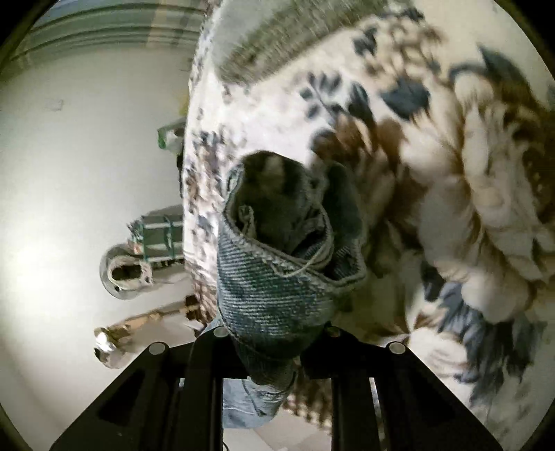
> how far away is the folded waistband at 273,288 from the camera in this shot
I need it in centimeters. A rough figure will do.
7 centimeters.
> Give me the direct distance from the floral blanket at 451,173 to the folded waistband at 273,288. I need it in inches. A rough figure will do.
6 inches.
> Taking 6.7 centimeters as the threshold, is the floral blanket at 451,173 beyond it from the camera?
Yes.
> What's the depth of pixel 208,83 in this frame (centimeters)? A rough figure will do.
52 centimeters.
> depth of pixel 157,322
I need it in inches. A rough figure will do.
61 inches.
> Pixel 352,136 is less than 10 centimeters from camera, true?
No.
